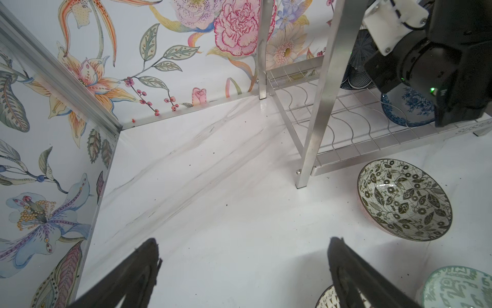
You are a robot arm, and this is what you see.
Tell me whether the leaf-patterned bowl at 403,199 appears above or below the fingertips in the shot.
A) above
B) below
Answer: A
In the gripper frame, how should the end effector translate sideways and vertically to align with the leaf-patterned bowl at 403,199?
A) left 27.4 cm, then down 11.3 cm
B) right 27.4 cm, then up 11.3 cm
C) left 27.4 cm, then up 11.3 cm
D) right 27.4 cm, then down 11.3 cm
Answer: D
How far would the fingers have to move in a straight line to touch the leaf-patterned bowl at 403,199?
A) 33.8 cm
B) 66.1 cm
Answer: A
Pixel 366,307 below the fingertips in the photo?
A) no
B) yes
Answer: B
